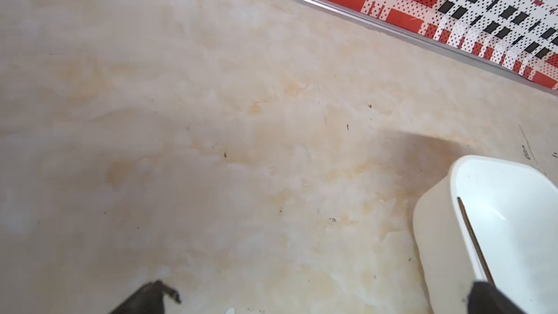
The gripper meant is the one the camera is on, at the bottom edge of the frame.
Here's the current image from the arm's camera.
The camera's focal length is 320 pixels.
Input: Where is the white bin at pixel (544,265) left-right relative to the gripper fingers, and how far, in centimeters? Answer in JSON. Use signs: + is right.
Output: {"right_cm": 22.6}
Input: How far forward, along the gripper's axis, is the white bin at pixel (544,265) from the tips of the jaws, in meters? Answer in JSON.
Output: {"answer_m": 0.151}
